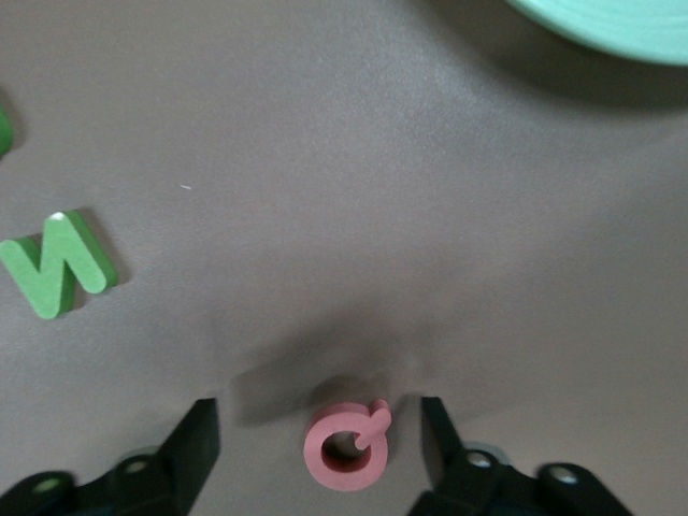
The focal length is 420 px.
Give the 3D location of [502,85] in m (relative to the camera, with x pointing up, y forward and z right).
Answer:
(0.060, 0.141, 0.053)

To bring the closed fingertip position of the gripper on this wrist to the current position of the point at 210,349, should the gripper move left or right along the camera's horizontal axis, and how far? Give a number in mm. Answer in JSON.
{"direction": "left", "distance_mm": 41}

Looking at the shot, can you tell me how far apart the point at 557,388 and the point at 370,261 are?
0.088 m

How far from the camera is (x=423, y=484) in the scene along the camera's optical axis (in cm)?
16.7

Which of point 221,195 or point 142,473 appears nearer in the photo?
point 142,473

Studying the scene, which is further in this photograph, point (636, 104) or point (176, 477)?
point (636, 104)

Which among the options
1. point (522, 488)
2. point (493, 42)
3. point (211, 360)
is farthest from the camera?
point (211, 360)

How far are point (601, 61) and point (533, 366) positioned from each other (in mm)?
110

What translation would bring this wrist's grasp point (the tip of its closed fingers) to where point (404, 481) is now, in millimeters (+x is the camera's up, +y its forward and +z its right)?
(-30, 3, 34)

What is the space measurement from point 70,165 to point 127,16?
5.6 centimetres

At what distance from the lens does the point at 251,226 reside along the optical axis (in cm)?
15.2

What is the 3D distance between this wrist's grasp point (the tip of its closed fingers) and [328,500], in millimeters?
39

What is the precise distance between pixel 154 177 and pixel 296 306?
0.069 metres

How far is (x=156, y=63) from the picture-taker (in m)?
0.144

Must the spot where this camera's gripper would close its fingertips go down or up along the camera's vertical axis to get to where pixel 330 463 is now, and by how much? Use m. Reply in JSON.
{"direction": "down", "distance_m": 0.019}

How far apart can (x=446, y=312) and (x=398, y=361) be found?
0.026 metres

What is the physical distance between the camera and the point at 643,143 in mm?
144

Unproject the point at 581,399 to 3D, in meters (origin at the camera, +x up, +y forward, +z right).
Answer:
(-0.054, 0.160, 0.091)

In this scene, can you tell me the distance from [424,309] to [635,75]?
10.8cm

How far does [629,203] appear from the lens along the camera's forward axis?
0.148 metres

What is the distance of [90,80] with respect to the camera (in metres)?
0.145

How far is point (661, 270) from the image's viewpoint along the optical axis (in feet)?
0.499

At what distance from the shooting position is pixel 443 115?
144mm

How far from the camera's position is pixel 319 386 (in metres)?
0.161

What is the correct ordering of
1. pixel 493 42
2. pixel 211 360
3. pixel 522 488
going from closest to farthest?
pixel 522 488, pixel 493 42, pixel 211 360

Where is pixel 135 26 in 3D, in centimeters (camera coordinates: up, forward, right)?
(8.1, 14.2, -7.3)

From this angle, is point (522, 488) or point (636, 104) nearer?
point (522, 488)
